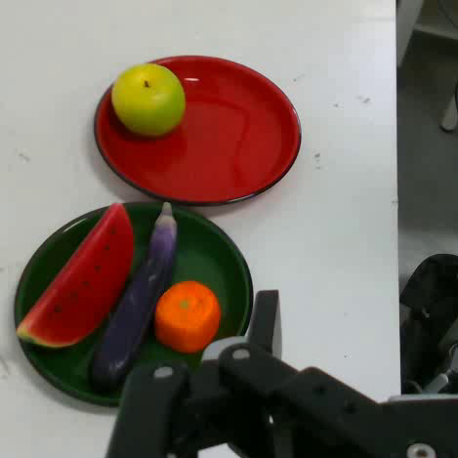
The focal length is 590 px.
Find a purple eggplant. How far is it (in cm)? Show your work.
Position in the image: (115, 353)
Endpoints: (99, 389), (176, 223)
Size in the image = √((176 − 99)² + (389 − 223)²) = 183 px
Real size ≈ 18.3 cm
Distance = focal length × real size ÷ size in the image = 590 × 18.3 ÷ 183 = 59.0 cm
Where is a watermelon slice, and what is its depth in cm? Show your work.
Position in the image: (79, 298)
Endpoints: (43, 345), (132, 229)
Size in the image = √((132 − 43)² + (345 − 229)²) = 146 px
Real size ≈ 14.0 cm
Distance = focal length × real size ÷ size in the image = 590 × 14.0 ÷ 146 = 56.6 cm
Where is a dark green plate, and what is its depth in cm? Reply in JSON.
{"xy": [209, 259], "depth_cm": 64.0}
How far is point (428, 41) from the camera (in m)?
1.93
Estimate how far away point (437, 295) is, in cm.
122.0
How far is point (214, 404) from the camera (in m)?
0.13
